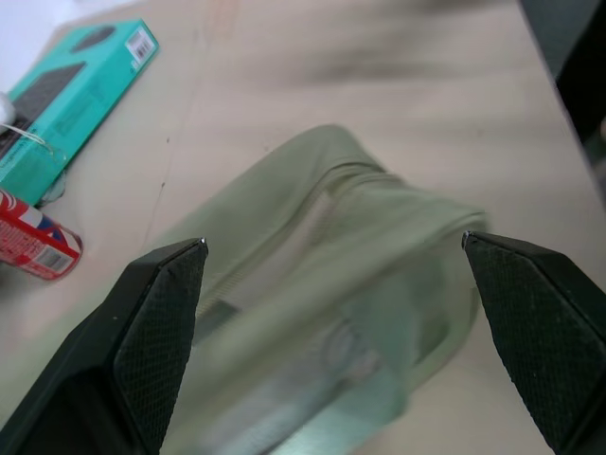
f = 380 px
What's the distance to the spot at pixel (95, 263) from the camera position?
359 mm
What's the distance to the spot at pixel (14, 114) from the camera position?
421 mm
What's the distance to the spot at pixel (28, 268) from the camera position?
324 mm
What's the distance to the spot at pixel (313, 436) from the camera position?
184 mm
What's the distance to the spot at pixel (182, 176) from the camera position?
384 mm
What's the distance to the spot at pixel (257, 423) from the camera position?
181 mm
